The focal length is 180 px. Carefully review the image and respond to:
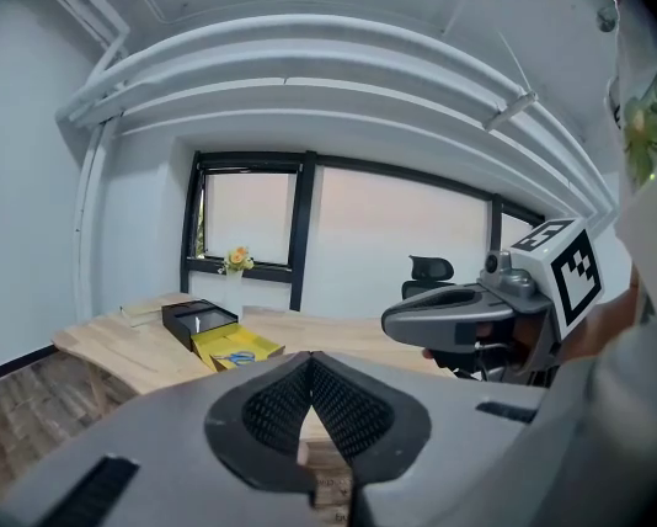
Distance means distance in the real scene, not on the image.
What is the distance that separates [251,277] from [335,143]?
111.0cm

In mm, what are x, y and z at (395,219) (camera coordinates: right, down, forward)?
(518, -333, 1387)

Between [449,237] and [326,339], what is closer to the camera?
[326,339]

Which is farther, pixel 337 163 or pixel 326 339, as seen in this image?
pixel 337 163

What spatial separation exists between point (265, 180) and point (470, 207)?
177.7cm

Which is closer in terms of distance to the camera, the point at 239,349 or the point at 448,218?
the point at 239,349

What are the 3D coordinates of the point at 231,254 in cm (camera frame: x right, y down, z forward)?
(-37.1, -3.6, 65.7)

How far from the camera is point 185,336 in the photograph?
478mm

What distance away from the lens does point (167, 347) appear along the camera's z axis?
447 millimetres

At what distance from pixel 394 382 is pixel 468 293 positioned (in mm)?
148

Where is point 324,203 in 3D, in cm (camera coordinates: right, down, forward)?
(-2.7, -44.1, 133.6)

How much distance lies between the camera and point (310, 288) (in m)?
1.35

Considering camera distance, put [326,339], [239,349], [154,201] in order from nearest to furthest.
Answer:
[239,349]
[326,339]
[154,201]

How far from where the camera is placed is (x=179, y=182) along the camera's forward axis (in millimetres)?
1038

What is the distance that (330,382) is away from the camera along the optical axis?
88 mm

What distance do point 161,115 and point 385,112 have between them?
5.238ft

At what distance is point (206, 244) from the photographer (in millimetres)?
1355

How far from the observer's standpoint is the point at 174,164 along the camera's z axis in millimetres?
944

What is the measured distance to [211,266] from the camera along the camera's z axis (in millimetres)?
1263

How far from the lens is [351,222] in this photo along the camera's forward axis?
1.36 m

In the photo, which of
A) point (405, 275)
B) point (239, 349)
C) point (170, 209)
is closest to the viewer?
point (239, 349)

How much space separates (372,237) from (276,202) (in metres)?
0.77

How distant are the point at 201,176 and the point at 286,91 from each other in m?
0.92
